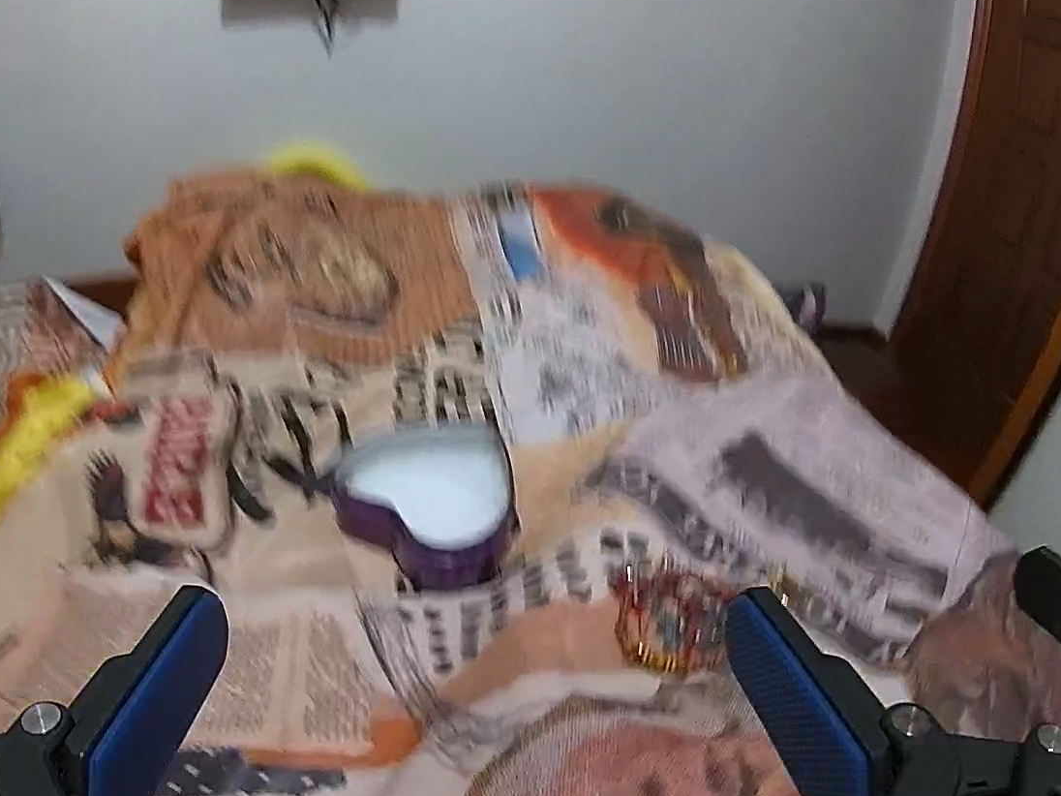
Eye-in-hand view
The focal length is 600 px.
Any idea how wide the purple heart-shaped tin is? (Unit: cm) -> 9.3 centimetres
